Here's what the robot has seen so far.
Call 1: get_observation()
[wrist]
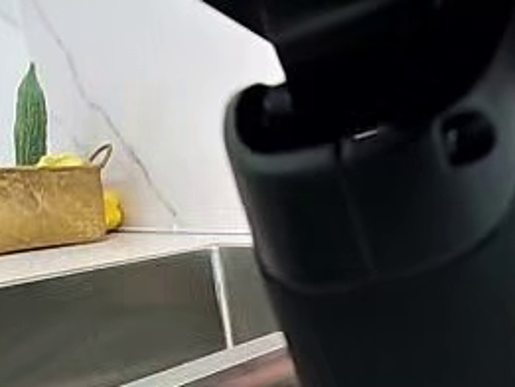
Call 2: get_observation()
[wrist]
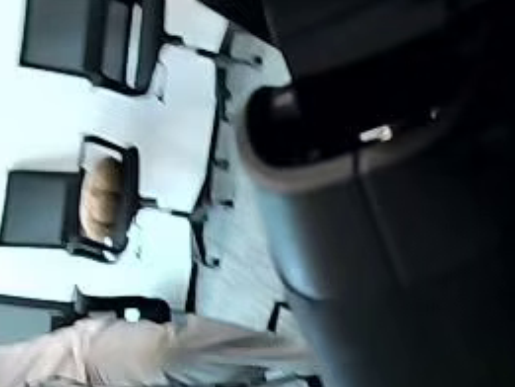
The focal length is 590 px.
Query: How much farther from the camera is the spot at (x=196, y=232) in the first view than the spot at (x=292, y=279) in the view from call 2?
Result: 798 mm
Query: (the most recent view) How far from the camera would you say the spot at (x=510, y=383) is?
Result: 53 mm
